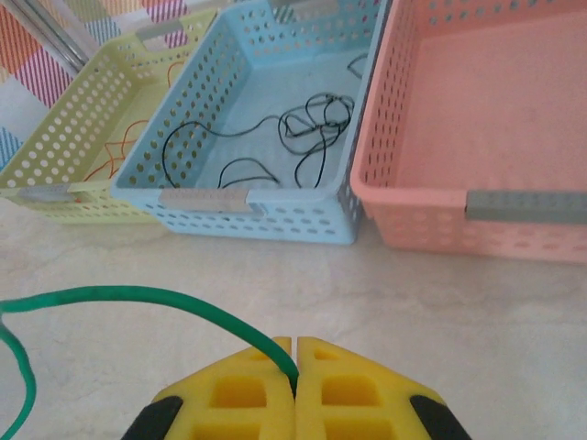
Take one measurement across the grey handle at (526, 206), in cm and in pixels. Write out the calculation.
True size ~ 1.5 cm
Opposite edges: (526, 192), (526, 222)
Apparent size = 222 - 192 = 30 px
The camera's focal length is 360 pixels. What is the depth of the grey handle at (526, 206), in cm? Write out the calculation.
Distance from the camera = focal length * true size / apparent size = 360 * 1.5 / 30 = 18.0 cm
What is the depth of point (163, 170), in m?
0.356
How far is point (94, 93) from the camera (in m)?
0.515
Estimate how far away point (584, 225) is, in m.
0.182
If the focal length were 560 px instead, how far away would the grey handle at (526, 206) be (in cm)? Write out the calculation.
Distance from the camera = focal length * true size / apparent size = 560 * 1.5 / 30 = 28.0 cm
